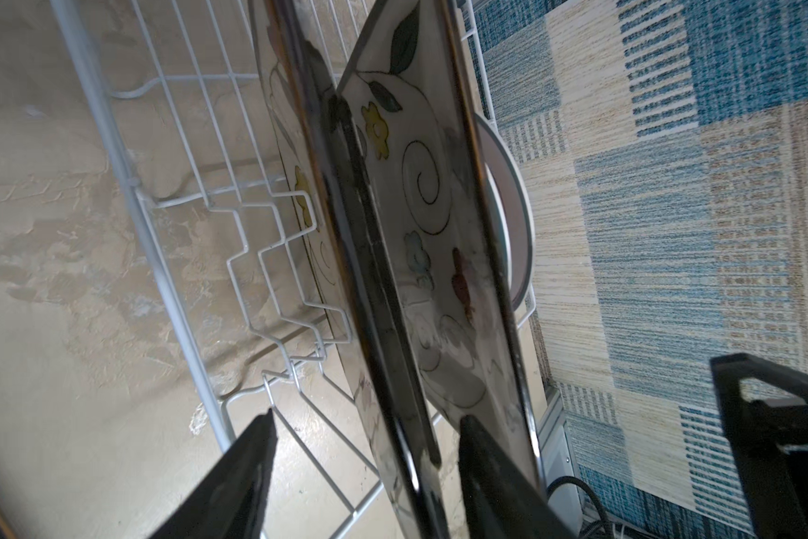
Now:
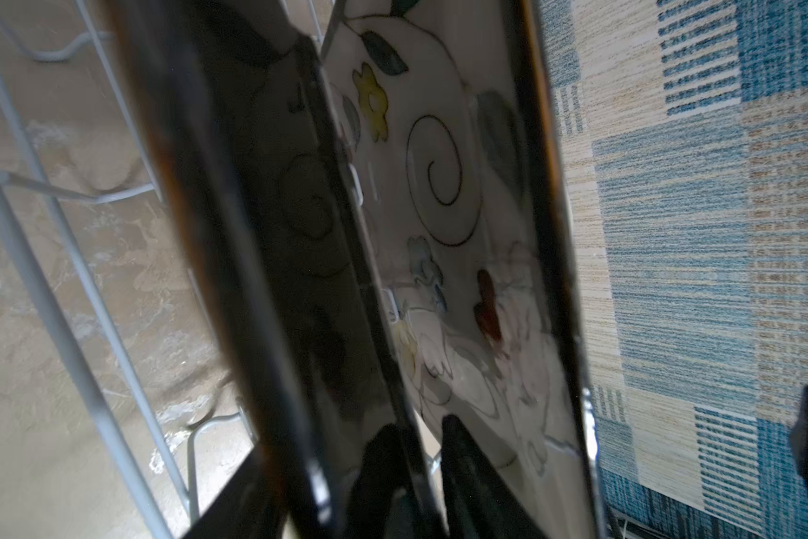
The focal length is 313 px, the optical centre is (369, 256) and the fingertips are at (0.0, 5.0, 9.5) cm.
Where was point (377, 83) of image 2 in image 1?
[380, 117]
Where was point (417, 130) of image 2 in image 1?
[409, 151]
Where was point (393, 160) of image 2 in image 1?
[392, 172]
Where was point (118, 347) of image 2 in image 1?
[178, 321]
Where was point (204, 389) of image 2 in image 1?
[234, 365]
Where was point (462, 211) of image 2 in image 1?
[440, 208]
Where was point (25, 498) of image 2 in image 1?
[95, 443]
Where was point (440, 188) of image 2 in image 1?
[425, 192]
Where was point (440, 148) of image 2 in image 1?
[424, 164]
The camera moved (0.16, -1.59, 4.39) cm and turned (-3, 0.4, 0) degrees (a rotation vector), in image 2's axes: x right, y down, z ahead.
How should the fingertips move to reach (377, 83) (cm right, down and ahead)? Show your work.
Match in image 1: (380, 117)
Lens distortion: small, but non-square pixels can throw off triangulation
Depth by eye ≈ 12.9 cm
Right of the camera ≈ 0.4 cm
Down from the camera ≈ -6.7 cm
From the fingertips = (right, down, depth) - fingertips = (0.4, -6.7, 12.9) - (0.0, 5.0, 9.5) = (0.4, -11.7, 3.4) cm
Between the fingers? no
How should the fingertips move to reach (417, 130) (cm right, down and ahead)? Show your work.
Match in image 1: (409, 151)
Lens distortion: small
Without the rotation = (409, 151) rotated by (3, -0.4, 0) degrees = (408, 133)
Shift in x = 408 - 417 = -9 px, too small to triangulate
Depth by eye ≈ 11.4 cm
Right of the camera ≈ 1.8 cm
Down from the camera ≈ -4.3 cm
From the fingertips = (right, down, depth) - fingertips = (1.8, -4.3, 11.4) - (0.0, 5.0, 9.5) = (1.8, -9.3, 1.9) cm
Between the fingers? no
